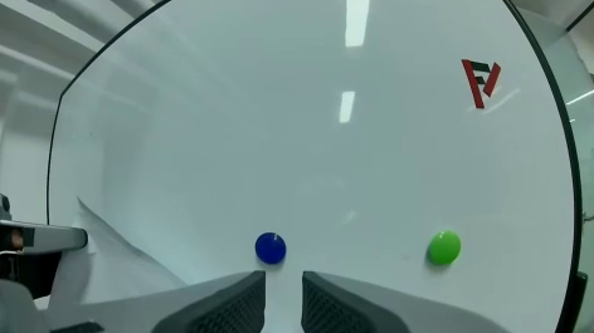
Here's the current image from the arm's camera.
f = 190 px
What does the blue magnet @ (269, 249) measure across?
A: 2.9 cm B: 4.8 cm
A
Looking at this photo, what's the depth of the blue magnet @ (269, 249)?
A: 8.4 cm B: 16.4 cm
B
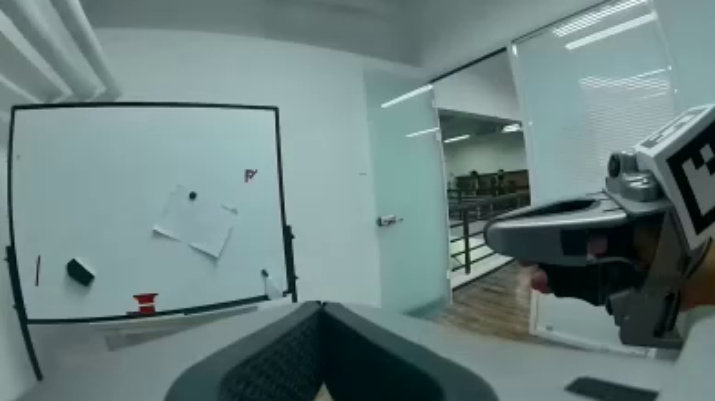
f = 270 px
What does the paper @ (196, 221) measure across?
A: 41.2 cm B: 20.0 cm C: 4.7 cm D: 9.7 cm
B
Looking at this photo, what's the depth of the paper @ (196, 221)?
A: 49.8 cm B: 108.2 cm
B
